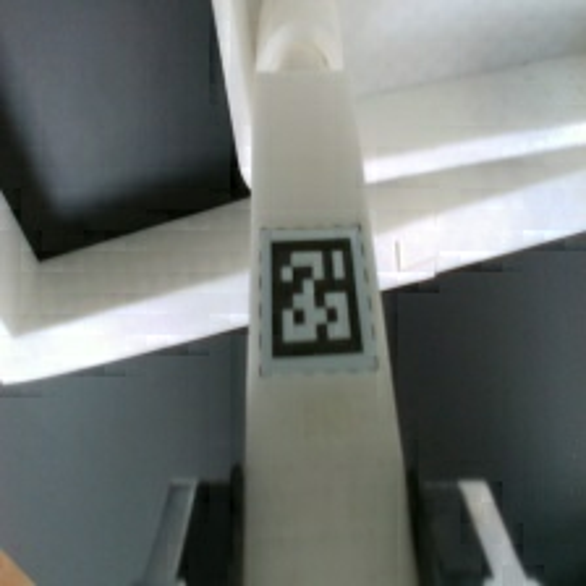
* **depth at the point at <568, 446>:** 0.30 m
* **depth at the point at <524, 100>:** 0.17 m
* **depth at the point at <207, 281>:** 0.19 m
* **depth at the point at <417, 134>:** 0.17 m
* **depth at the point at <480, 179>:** 0.17 m
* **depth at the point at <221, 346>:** 0.26 m
